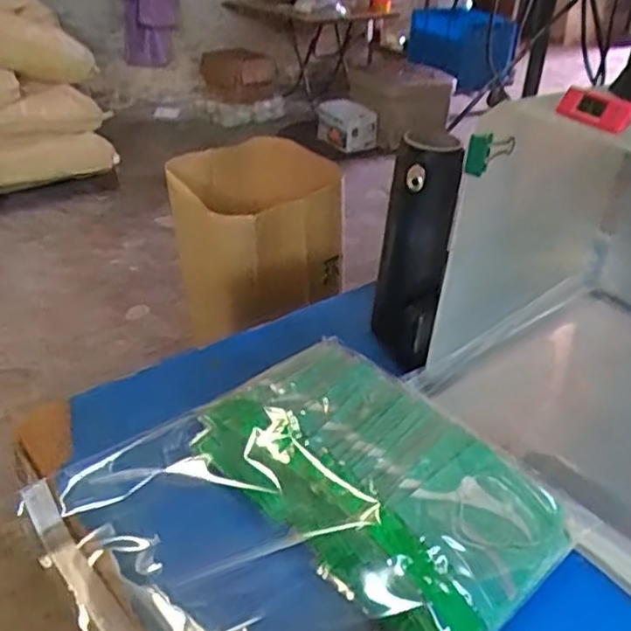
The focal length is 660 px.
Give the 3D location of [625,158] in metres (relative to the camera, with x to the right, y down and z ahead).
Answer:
(0.323, -0.164, 0.691)

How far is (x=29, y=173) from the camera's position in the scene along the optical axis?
232.2 cm

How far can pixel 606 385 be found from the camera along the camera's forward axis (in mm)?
664

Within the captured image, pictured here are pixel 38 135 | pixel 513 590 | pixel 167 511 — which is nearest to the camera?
pixel 513 590

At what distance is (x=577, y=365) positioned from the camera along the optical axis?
2.202 feet

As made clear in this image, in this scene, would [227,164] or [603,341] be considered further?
[227,164]

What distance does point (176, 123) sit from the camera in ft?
8.209

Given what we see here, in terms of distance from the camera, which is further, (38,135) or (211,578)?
(38,135)

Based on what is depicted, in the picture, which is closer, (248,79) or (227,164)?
(227,164)

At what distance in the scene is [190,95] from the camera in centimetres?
242.1

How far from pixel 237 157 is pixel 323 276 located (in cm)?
25.4

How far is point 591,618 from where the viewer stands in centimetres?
44.4

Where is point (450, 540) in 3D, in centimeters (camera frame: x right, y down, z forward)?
(9.0, 15.0, 44.1)

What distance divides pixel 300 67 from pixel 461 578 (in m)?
2.482

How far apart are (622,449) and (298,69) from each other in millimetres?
2340

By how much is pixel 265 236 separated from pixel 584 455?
604 millimetres

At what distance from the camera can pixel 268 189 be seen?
1.194 meters

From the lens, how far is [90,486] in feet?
1.626

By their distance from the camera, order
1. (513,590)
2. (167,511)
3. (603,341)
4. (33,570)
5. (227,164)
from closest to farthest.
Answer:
(513,590) → (167,511) → (603,341) → (227,164) → (33,570)

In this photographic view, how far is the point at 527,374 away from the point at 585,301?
0.580 feet

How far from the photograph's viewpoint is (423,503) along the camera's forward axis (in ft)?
1.486

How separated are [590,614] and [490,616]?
0.075m

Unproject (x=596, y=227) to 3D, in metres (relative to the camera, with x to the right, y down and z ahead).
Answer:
(0.311, -0.097, 0.732)
